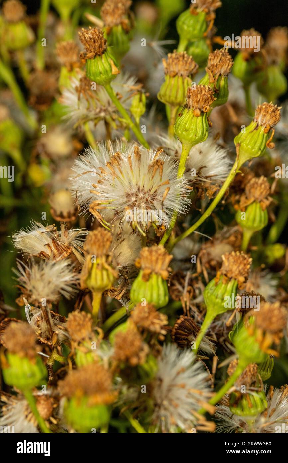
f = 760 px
the camera and the curved green stalk at (125, 116) more than 10 inches apart? Reply YES or NO. Answer: NO
Work out how far the green flower bud at (151, 277) is from the camera's viewpoint. Answer: Looks like 4.2 inches.
Estimate the real-world distance between the green ribbed calyx at (258, 133) and the green flower bud at (151, 277). Answer: They're about 1.2 inches apart.
